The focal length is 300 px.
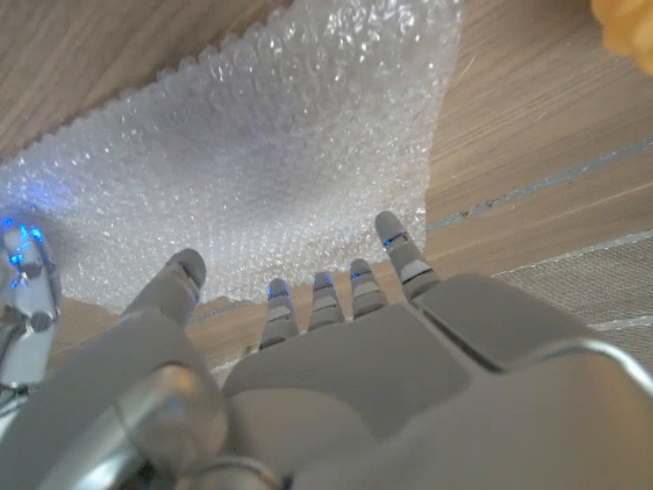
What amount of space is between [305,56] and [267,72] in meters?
0.02

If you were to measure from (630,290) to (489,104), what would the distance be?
465 millimetres

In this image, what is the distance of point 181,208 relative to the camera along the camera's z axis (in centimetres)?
22.1

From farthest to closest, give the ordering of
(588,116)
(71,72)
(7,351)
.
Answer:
(588,116) → (7,351) → (71,72)

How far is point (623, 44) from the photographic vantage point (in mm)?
137

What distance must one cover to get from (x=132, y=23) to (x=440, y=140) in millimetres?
203

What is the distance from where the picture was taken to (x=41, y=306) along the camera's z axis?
0.573 feet

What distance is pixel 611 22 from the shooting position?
134 millimetres

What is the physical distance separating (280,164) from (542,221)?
1.169ft

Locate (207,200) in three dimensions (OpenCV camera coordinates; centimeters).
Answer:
(-9.1, -3.1, 22.1)

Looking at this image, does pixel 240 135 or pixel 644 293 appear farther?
pixel 644 293

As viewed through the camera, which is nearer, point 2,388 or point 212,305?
point 2,388

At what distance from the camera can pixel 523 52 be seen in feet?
0.63

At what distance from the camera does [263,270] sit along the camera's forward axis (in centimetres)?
28.9

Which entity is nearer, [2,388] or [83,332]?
[2,388]

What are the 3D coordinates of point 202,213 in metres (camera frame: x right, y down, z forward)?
(-0.098, -0.023, 0.227)

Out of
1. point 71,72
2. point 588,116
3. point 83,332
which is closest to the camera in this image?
point 71,72

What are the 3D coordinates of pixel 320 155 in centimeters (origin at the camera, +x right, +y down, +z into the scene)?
(-0.6, -5.6, 20.9)

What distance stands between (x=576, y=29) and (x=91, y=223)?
337 millimetres

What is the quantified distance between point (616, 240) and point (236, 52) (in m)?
0.62

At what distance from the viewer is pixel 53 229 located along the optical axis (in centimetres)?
21.5

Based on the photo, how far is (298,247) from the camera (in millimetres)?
271

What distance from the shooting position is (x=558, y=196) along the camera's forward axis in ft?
1.18
